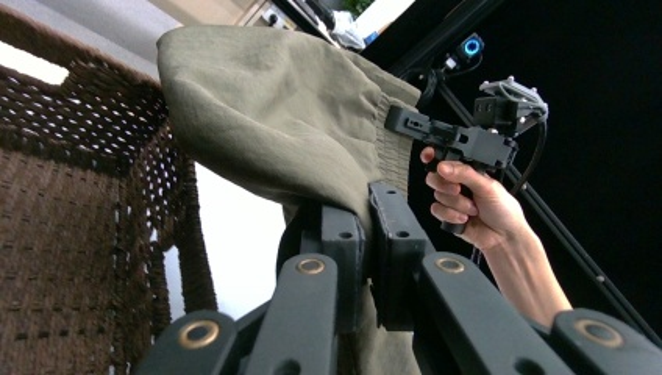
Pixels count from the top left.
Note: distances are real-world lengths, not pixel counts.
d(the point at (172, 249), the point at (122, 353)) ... 8.6 centimetres.
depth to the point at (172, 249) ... 29.7 centimetres.
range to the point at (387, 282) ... 8.3 centimetres.
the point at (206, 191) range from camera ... 47.4 centimetres.
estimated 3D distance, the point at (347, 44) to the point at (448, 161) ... 175.9 centimetres.
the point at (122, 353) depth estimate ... 26.1 centimetres.
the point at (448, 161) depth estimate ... 34.3 centimetres.
